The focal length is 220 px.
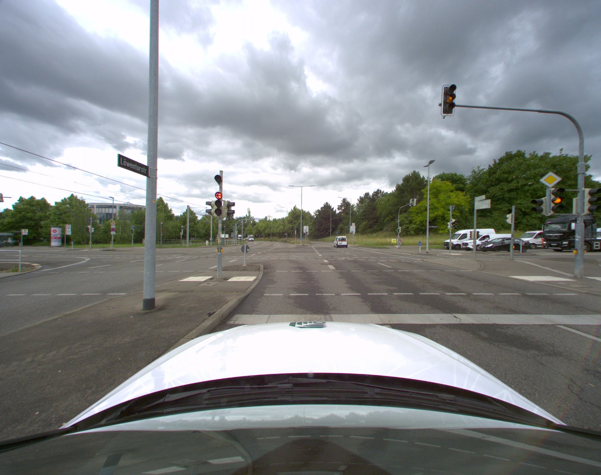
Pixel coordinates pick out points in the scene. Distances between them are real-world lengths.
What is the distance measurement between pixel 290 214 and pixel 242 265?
60074 mm

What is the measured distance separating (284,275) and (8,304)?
23.7 feet

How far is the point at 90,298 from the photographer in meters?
5.76

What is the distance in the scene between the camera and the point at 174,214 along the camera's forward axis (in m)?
63.3

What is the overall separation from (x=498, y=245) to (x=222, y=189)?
26.3 m

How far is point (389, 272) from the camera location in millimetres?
9537

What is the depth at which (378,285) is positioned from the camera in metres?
7.02

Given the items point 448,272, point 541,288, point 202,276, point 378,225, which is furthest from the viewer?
point 378,225

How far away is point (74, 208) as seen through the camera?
173 ft

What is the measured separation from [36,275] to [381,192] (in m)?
72.6

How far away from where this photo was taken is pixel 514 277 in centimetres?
819

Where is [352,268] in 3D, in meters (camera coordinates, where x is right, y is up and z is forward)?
(2.33, -1.54, 10.93)

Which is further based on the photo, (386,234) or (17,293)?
(386,234)

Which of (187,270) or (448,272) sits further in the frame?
(187,270)

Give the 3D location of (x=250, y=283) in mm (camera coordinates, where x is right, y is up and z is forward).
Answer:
(-1769, -1511, 7339)

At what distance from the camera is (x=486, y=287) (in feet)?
21.9

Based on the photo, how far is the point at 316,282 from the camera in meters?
7.63

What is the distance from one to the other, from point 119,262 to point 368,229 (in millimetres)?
64025

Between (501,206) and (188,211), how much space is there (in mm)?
78366

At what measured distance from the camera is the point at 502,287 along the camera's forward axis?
656 centimetres

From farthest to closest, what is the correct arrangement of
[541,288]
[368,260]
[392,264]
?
[368,260] → [392,264] → [541,288]

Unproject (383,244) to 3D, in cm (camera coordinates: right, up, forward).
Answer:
(1360, -144, 3890)

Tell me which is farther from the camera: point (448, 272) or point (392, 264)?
point (392, 264)
